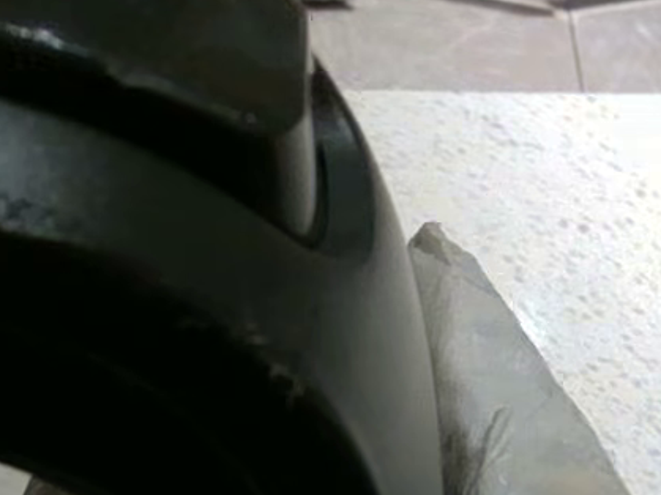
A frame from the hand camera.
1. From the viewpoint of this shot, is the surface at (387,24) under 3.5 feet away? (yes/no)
no
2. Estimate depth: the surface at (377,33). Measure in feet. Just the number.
5.8
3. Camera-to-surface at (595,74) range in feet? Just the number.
5.5
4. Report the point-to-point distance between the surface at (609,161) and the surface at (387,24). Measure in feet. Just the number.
4.4
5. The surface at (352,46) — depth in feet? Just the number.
5.7
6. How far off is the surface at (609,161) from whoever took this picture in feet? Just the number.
1.5
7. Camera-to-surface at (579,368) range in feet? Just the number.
1.3
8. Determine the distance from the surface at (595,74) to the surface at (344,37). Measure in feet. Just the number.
1.3
